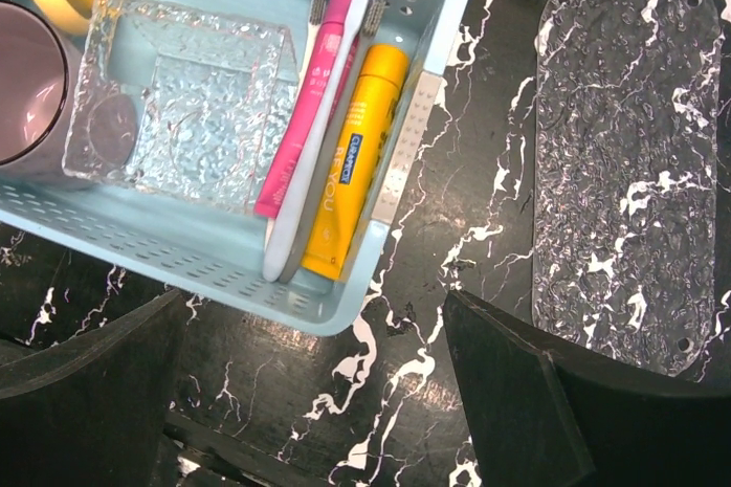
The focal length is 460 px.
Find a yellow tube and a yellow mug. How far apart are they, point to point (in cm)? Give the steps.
Yellow tube: at (384, 67), depth ≈ 27.9 cm
Yellow mug: at (67, 9), depth ≈ 24.2 cm
Gap across the image ≈ 17.7 cm
Depth gap = 27.9 - 24.2 = 3.7 cm
Straight-line distance = √(gap across the image² + depth gap²) = √(17.7² + 3.7²) = 18.1 cm
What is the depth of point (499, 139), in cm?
30.7
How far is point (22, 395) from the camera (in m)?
0.067
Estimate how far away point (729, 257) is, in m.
0.301
